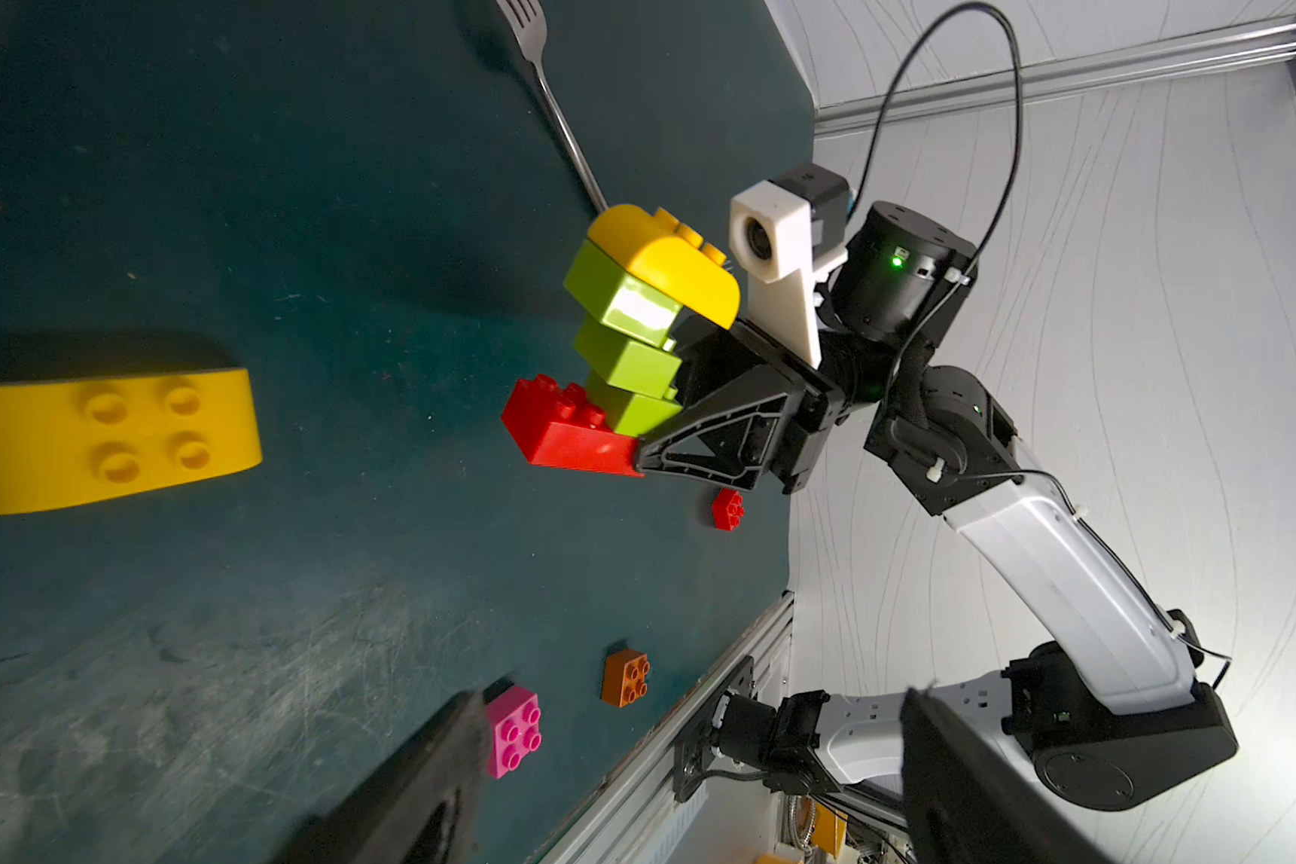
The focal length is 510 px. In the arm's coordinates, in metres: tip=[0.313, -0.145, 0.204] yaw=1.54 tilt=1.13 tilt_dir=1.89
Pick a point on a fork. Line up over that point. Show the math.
Fork: at (547, 86)
Where the gripper would land: (218, 548)
Gap right in the picture ≈ 0.165 m
Gap up in the picture ≈ 0.207 m
Picture right, in the arm's axes = (cos(yaw), sin(yaw)) = (cos(1.54), sin(1.54)) = (0.031, 1.000)
Picture up, in the arm's axes = (-sin(yaw), cos(yaw)) = (-1.000, 0.031)
Move = gap right × picture right + gap up × picture up = 0.165 × (0.031, 1.000) + 0.207 × (-1.000, 0.031) = (-0.202, 0.171) m
Goal = tip + move = (0.313, -0.145) + (-0.202, 0.171) = (0.111, 0.026) m
Distance to move = √((-0.202)² + 0.171²) = 0.265 m
Lined up before the move (within 0.02 m)? 0.265 ≥ 0.02, so no
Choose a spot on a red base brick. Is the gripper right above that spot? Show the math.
Red base brick: at (562, 435)
Where the gripper would land: (218, 548)
Gap right in the picture ≈ 0.081 m
Gap up in the picture ≈ 0.034 m
Picture right, in the arm's axes = (cos(yaw), sin(yaw)) = (cos(1.54), sin(1.54)) = (0.031, 1.000)
Picture up, in the arm's axes = (-sin(yaw), cos(yaw)) = (-1.000, 0.031)
Move = gap right × picture right + gap up × picture up = 0.081 × (0.031, 1.000) + 0.034 × (-1.000, 0.031) = (-0.031, 0.082) m
Goal = tip + move = (0.313, -0.145) + (-0.031, 0.082) = (0.282, -0.063) m
Distance to move = √((-0.031)² + 0.082²) = 0.088 m
Lined up (within 0.02 m)? 0.088 ≥ 0.02, so no
